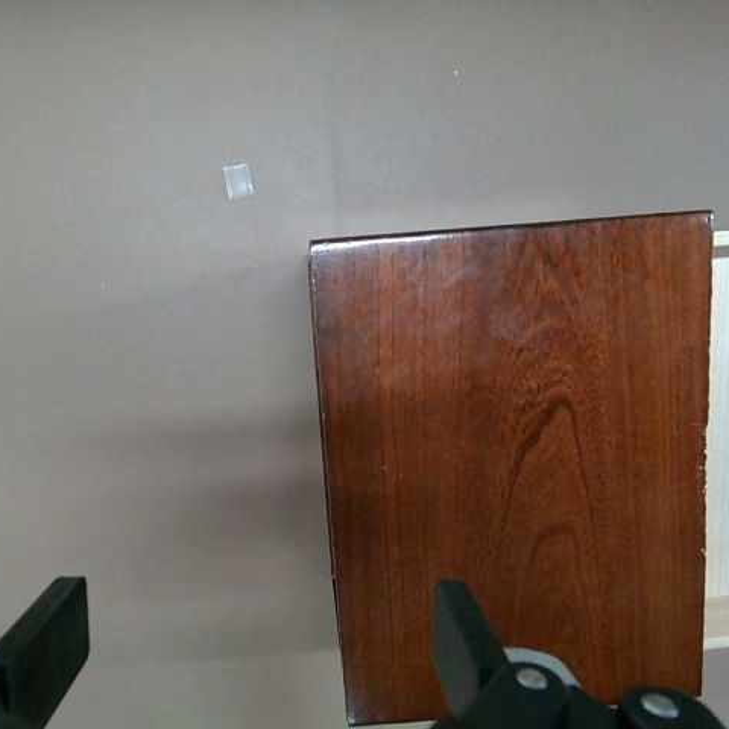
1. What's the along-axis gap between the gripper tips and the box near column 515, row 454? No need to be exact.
approx. 9 in
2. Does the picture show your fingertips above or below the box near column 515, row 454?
below
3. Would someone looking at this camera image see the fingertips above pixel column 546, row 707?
yes
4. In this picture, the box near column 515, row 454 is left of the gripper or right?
right
